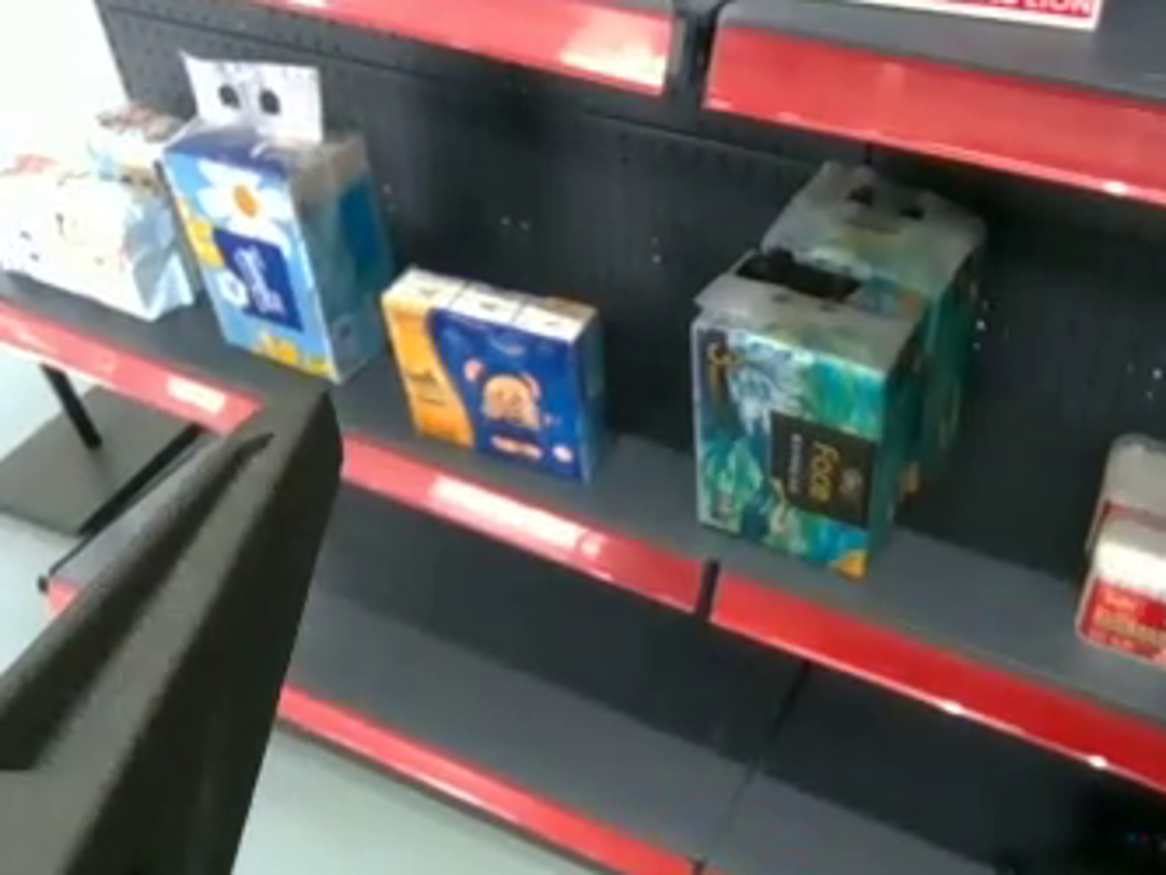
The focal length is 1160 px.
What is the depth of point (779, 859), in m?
1.009
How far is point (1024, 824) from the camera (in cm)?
103.0
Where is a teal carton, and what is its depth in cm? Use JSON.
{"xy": [807, 334], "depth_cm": 69.7}
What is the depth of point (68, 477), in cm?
150.0
